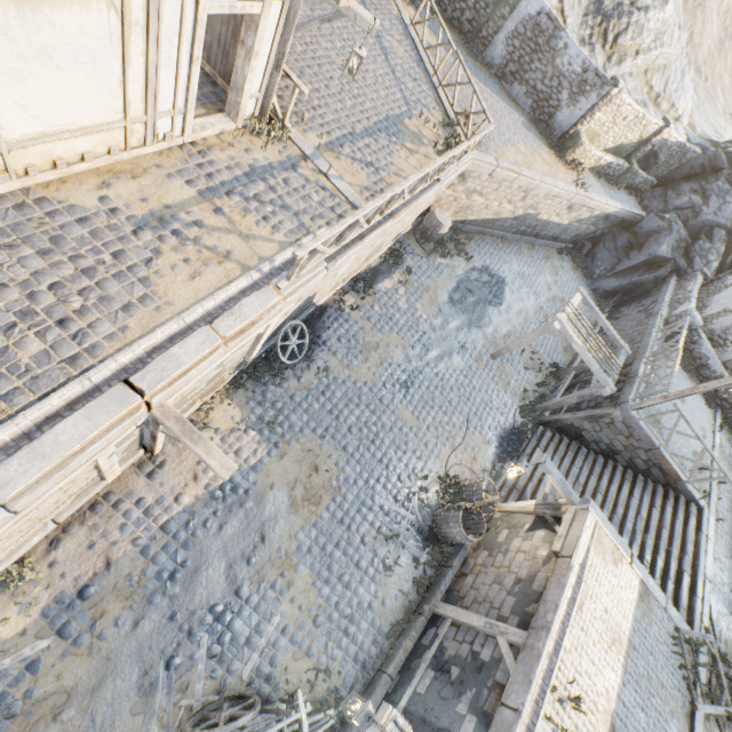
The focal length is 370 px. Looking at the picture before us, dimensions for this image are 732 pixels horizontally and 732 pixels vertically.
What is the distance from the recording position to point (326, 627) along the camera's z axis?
26.5ft

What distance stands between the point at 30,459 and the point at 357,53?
28.1 ft

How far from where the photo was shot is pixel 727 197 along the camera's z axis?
2011cm

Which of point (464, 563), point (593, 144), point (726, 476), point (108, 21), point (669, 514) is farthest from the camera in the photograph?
point (593, 144)

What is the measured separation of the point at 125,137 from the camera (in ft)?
20.0

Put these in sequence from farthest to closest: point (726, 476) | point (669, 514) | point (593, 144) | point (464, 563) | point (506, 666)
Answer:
point (593, 144) → point (669, 514) → point (726, 476) → point (464, 563) → point (506, 666)

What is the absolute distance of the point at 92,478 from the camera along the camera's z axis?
249 inches

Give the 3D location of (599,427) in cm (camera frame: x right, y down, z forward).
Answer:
(821, 215, 1284)

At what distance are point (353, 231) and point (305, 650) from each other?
29.3 feet

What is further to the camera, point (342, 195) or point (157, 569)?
point (342, 195)

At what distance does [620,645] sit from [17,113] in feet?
45.1

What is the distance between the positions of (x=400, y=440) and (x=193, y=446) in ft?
22.0

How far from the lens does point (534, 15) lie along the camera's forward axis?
53.2 feet

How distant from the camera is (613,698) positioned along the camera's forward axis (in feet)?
23.4

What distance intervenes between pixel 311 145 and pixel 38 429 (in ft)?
26.8

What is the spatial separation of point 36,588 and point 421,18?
23.0 metres

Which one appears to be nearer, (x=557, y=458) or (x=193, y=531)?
(x=193, y=531)

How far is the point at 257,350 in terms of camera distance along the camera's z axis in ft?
28.5

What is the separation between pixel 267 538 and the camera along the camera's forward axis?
818 cm

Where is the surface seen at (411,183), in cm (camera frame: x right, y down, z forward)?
(106, -426, 855)

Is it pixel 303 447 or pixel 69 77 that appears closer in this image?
pixel 69 77

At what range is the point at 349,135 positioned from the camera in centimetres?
1000

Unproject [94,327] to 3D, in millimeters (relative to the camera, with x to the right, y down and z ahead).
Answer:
(-3801, -536, 5121)
